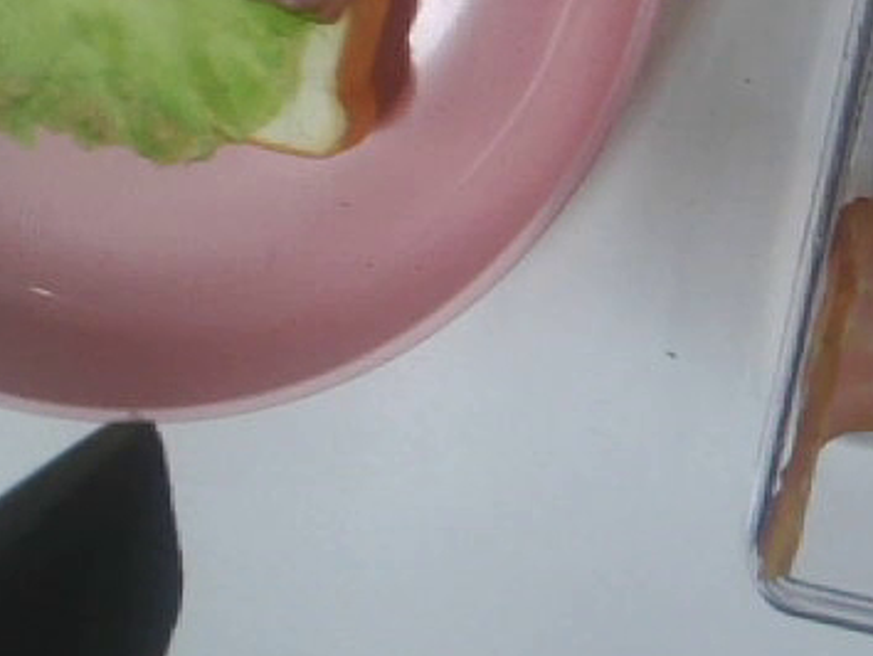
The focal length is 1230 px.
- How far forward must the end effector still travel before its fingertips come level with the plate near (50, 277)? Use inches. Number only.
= 4.5
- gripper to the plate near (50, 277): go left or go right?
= left
